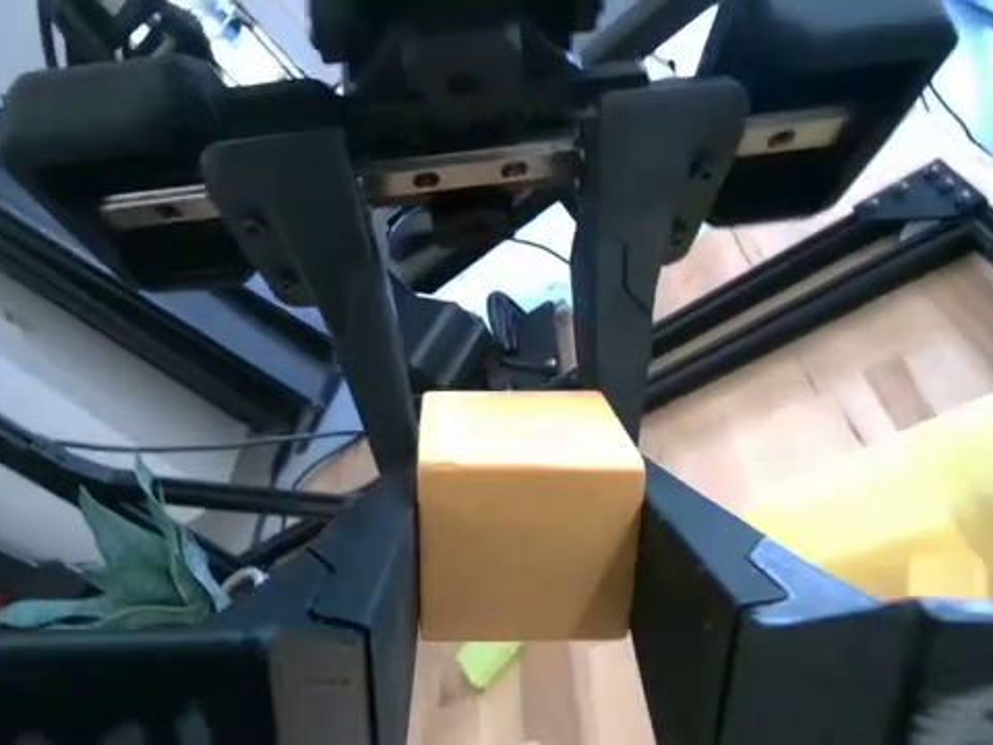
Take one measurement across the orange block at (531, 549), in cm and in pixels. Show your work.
Actual span ~ 3.9 cm
Edge pixels: (531, 392), (531, 640)
Apparent span = 640 - 392 = 248 px
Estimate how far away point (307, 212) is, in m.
0.142
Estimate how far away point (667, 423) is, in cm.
52.2
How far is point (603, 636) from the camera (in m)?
0.095
